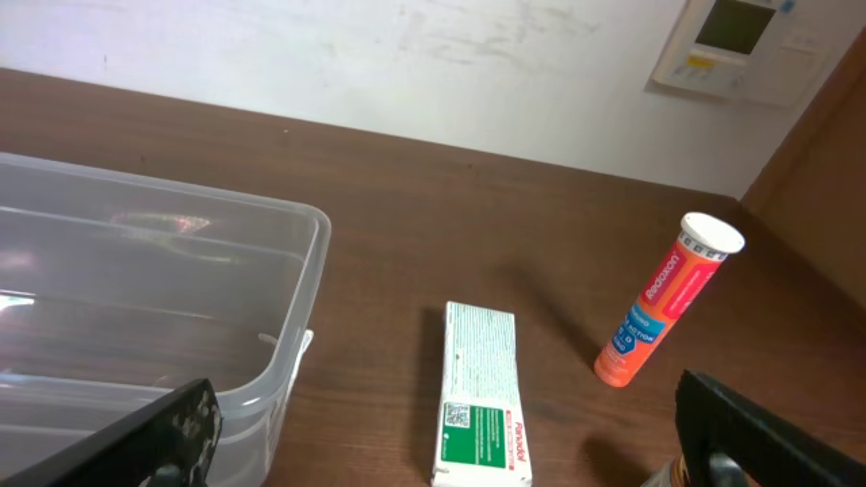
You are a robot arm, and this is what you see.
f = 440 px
Would you say the white cap near x=705, y=227 is less than 43 cm from the gripper's fingertips?
Answer: yes
What distance lies between the green-and-white box near x=482, y=451 and the tips of the gripper?
Answer: That's about 15.6 cm.
